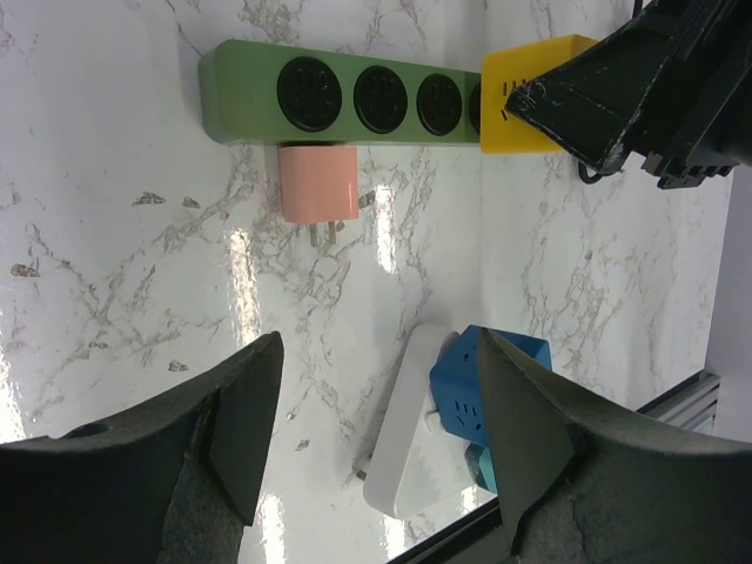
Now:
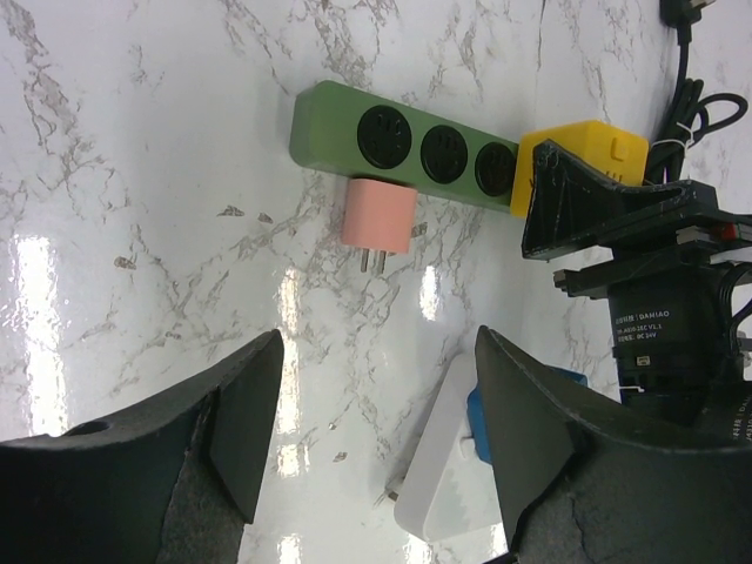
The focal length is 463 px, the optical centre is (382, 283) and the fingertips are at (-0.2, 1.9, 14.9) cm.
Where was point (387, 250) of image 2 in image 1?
[335, 220]
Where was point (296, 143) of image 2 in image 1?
[209, 118]
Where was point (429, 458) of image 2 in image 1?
[395, 437]
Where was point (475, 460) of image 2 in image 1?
[441, 432]
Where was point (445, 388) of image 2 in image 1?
[407, 363]
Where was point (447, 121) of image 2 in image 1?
[378, 61]
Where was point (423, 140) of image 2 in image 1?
[355, 88]
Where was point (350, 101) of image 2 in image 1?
[263, 59]
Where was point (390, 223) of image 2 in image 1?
[334, 192]
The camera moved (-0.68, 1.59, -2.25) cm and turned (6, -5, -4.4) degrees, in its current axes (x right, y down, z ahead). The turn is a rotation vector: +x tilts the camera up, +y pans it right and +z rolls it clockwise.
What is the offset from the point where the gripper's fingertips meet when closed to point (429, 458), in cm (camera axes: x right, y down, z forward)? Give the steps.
Match in image 1: (395, 437)
Lens distortion: small
Without the rotation = (395, 437) rotated by (-6, 5, 4.4) degrees = (423, 496)
Parallax in y = 496 - 458 = 38 px
Pixels from centre = 496 - 283 = 213 px
Depth = (focal length · move down - pixels from centre · move ahead) / parallax = (463 · 1.59 - 213 · (-2.25)) / 38 = (736.17 - (-479.25)) / 38 = 1215.42 / 38 = 32.0 cm
Right of the camera = (x - centre x) · depth / focal length = (429 - 382) · 32.0 / 463 = 3.2 cm
Down from the camera = (y - centre y) · depth / focal length = (458 - 283) · 32.0 / 463 = 12.1 cm
From the fingertips = (right, down, depth) - fingertips = (3.2, 12.1, 32.0) - (-0.2, 1.9, 14.9) = (3.4, 10.2, 17.1) cm
Between the fingers? no
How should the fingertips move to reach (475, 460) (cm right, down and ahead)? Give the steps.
Match in image 1: (441, 432)
Lens distortion: small
Without the rotation = (441, 432) rotated by (-6, 5, 4.4) degrees = (472, 496)
Parallax in y = 496 - 460 = 36 px
Pixels from centre = 496 - 283 = 213 px
Depth = (focal length · move down - pixels from centre · move ahead) / parallax = (463 · 1.59 - 213 · (-2.25)) / 36 = (736.17 - (-479.25)) / 36 = 1215.42 / 36 = 33.8 cm
Right of the camera = (x - centre x) · depth / focal length = (475 - 382) · 33.8 / 463 = 6.8 cm
Down from the camera = (y - centre y) · depth / focal length = (460 - 283) · 33.8 / 463 = 12.9 cm
From the fingertips = (right, down, depth) - fingertips = (6.8, 12.9, 33.8) - (-0.2, 1.9, 14.9) = (7.0, 11.0, 18.9) cm
Between the fingers? no
